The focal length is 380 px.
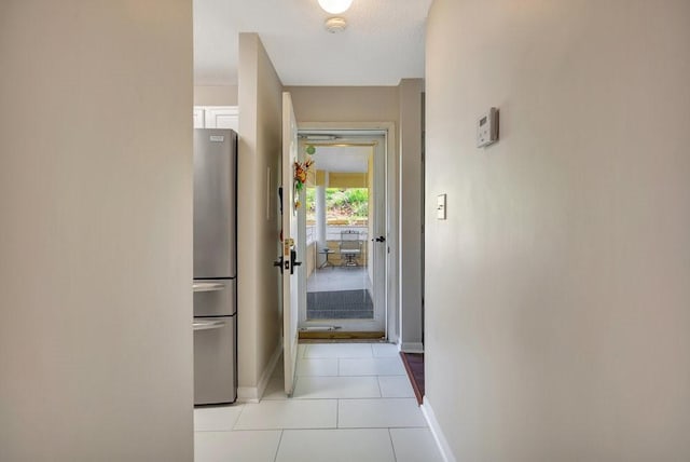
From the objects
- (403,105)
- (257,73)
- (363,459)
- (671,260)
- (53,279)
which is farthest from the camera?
(403,105)

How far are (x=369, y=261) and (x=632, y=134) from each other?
348 cm

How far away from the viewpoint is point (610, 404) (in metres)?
0.70

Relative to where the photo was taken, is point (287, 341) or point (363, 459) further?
point (287, 341)

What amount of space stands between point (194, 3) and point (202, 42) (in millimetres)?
528

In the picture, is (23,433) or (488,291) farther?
(488,291)

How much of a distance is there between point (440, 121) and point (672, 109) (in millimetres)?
1457

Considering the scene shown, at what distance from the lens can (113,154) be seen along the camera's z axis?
861 millimetres

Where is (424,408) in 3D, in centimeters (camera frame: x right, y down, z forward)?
(48, 108, 229)

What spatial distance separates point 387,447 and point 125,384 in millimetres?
1498

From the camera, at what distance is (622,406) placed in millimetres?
671

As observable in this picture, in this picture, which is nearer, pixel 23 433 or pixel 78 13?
pixel 23 433

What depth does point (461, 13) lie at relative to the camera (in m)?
1.60

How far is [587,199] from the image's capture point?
0.76 m

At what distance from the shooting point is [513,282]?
3.62 ft

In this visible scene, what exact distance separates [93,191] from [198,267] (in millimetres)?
1688

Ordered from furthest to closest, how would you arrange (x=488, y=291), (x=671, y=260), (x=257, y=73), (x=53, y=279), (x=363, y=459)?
(x=257, y=73), (x=363, y=459), (x=488, y=291), (x=53, y=279), (x=671, y=260)

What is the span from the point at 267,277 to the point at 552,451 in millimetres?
2356

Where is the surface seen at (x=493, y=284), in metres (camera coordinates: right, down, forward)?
(0.50, 0.18, 1.26)

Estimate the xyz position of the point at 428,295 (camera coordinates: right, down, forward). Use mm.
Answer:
(501, 385, 2252)

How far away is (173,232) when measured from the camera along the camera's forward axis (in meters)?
1.20

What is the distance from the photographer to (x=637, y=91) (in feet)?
2.06

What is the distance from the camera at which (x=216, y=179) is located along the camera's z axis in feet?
7.88
